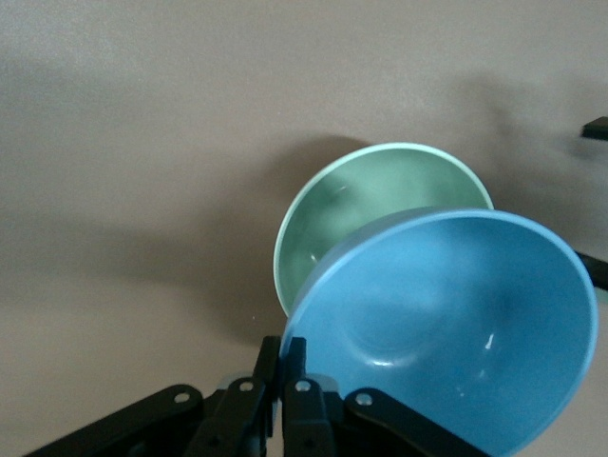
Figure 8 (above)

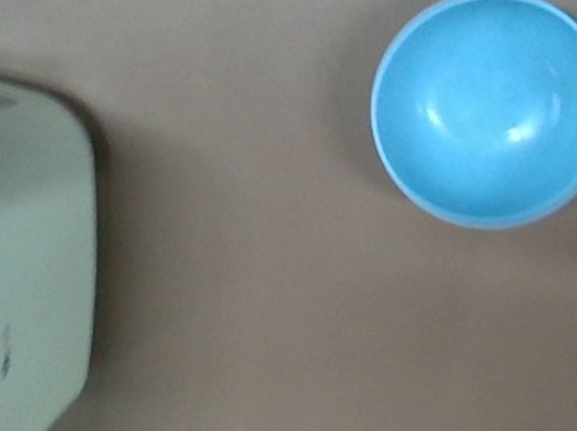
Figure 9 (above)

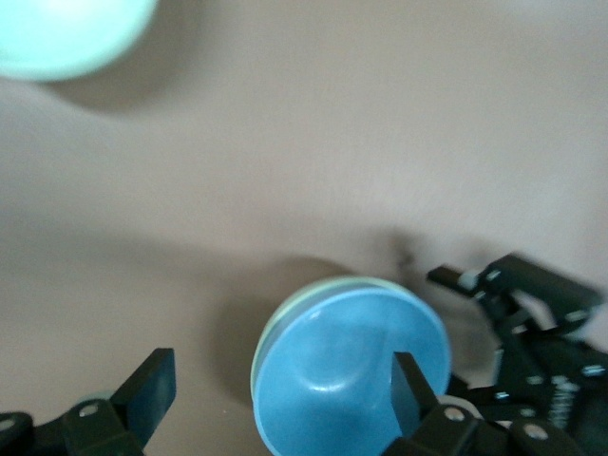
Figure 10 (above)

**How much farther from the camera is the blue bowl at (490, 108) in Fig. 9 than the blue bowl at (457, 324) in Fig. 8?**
23.1 centimetres

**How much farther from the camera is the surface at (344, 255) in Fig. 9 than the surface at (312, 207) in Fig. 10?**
22.1 centimetres

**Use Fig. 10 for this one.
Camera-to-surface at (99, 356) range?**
26.2 centimetres

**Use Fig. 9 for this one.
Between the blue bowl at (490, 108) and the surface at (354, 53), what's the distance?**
9.4 centimetres

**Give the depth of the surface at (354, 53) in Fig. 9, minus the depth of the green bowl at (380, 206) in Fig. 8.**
21.0 centimetres

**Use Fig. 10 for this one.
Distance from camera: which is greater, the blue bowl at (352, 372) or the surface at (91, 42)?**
the blue bowl at (352, 372)

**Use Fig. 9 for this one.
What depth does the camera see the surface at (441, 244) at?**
47.5 centimetres

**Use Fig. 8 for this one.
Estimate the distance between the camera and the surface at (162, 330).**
25.9 centimetres

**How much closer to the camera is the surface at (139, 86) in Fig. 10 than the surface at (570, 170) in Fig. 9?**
15.9 centimetres

